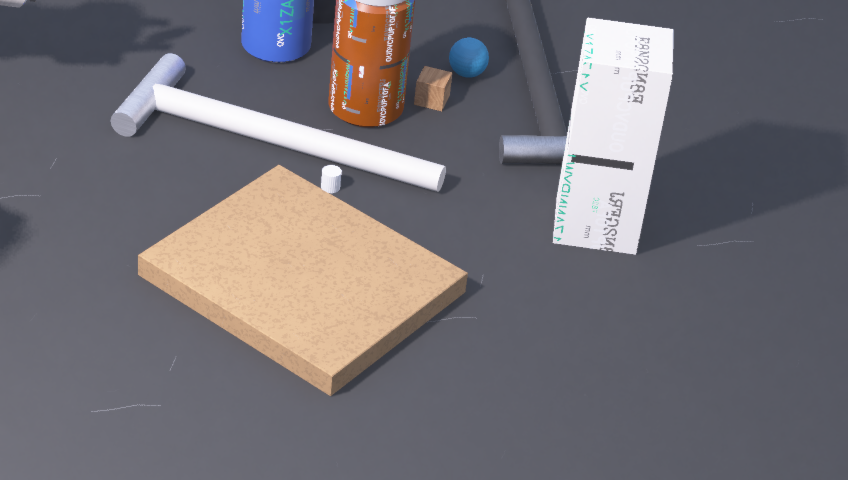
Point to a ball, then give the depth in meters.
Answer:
(468,57), 2.022 meters

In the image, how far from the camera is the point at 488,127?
1.987 meters

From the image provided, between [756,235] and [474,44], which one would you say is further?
[474,44]

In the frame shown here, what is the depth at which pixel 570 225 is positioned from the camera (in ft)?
6.038

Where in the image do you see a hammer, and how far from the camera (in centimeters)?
[539, 94], 199.8 centimeters

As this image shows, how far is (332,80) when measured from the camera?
1.956 meters

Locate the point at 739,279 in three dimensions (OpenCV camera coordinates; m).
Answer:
(0.284, 0.036, 1.841)

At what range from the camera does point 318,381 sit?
1674 millimetres

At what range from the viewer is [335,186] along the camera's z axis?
6.167ft

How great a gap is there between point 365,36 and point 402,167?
12.7cm

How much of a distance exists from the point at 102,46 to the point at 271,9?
7.05 inches

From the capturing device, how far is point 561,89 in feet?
6.722

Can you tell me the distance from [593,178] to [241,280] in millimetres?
325

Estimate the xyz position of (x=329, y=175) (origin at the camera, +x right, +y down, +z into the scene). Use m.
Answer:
(-0.087, -0.059, 1.872)

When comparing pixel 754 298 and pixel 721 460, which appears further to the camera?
pixel 754 298

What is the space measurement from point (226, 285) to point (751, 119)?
23.73 inches

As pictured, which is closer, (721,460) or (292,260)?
(721,460)

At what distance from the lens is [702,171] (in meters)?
1.963

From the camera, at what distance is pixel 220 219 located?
1.801 meters
